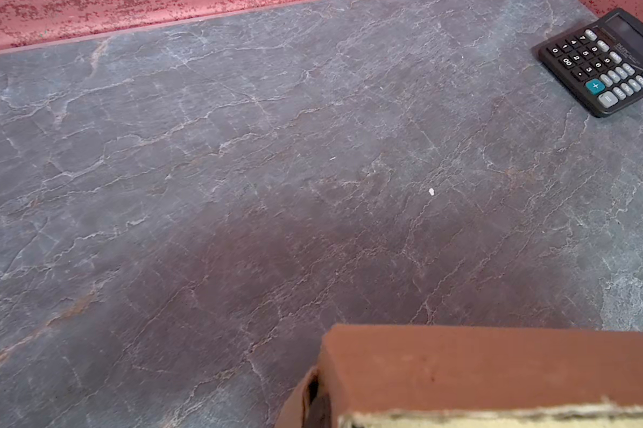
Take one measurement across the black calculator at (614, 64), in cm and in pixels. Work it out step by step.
Physical span ≈ 12.1 cm
Edge pixels: (588, 24), (638, 100)
Apparent span = √((638 - 588)² + (100 - 24)²) = 91 px
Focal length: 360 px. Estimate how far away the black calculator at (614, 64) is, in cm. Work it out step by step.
Depth = focal length · physical span / apparent span = 360 · 12.1 / 91 = 47.9 cm
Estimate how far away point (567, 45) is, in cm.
47.7
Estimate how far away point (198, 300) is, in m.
0.26
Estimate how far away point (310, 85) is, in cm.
38.4
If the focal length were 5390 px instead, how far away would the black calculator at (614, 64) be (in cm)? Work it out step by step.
Depth = focal length · physical span / apparent span = 5390 · 12.1 / 91 = 716.7 cm
